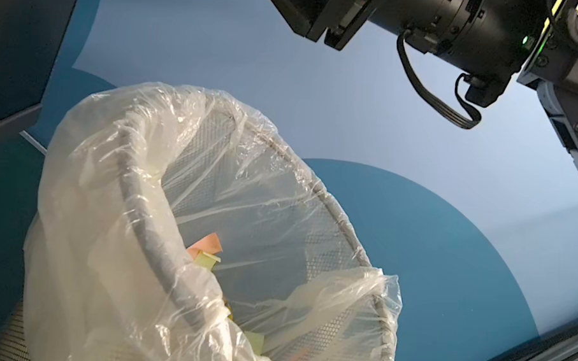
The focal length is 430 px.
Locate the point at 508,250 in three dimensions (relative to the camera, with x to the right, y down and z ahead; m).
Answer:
(0.317, 0.095, 0.598)

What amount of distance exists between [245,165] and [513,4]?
0.23 metres

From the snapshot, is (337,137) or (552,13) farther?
(337,137)

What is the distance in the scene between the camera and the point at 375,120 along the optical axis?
1.783 ft

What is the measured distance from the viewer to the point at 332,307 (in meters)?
0.36

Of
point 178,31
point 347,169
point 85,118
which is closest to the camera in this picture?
point 85,118

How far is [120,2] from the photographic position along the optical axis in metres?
0.52

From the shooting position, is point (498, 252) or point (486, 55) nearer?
point (486, 55)

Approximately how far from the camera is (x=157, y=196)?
0.21 m

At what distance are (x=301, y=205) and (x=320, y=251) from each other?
0.141ft

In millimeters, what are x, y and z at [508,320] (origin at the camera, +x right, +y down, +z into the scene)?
(344, 205, 650)

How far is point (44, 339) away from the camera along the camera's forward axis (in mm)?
227

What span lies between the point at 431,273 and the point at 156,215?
1.703 ft

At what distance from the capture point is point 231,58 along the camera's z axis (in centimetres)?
53.2

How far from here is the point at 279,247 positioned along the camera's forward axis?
414 millimetres

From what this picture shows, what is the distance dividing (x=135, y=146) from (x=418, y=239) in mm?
480

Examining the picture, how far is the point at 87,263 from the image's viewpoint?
199 mm

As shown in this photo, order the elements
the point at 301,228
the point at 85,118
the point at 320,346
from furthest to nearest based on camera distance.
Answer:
the point at 301,228, the point at 320,346, the point at 85,118

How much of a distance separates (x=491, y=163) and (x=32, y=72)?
0.51 m

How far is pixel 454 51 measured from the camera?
0.26 metres

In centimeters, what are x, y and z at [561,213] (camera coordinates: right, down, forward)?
(37.3, 4.3, 56.6)

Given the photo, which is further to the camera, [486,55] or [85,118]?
[486,55]
